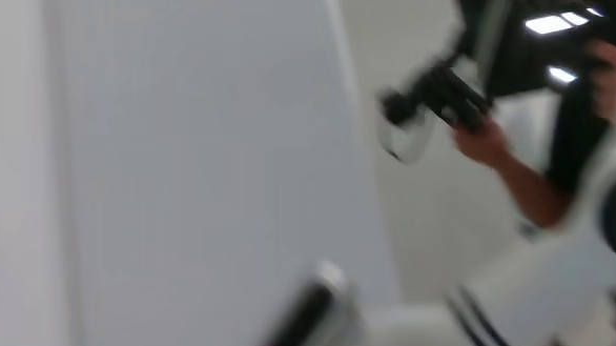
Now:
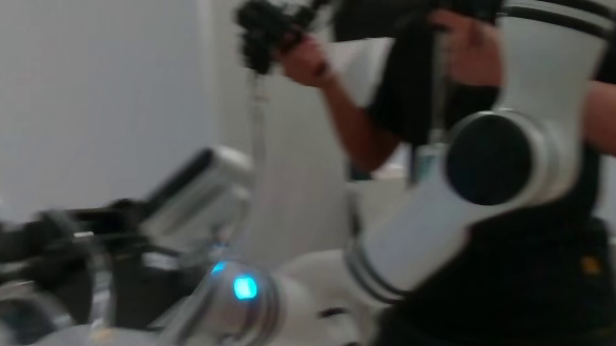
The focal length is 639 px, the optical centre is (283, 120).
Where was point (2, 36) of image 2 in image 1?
[208, 144]
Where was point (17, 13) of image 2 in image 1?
[219, 123]
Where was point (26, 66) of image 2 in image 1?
[229, 170]
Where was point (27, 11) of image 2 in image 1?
[228, 120]
